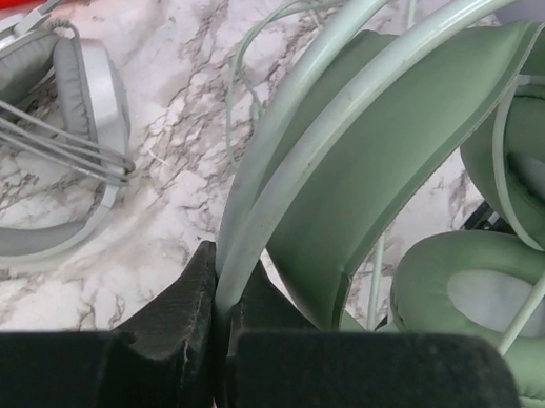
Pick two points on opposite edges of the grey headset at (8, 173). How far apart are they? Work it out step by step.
Real size ≈ 19.3 cm
Endpoints: (7, 18), (10, 262)
Size in the image = √((10 - 7)² + (262 - 18)²) = 244 px
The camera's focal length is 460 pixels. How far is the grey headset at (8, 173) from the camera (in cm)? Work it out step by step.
Depth = focal length × real size / size in the image = 460 × 19.3 / 244 = 36.4 cm
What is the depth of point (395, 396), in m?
0.031
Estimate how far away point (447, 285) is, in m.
0.216
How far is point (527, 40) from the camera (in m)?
0.099
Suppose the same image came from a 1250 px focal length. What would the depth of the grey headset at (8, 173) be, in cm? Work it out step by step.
Depth = focal length × real size / size in the image = 1250 × 19.3 / 244 = 98.9 cm
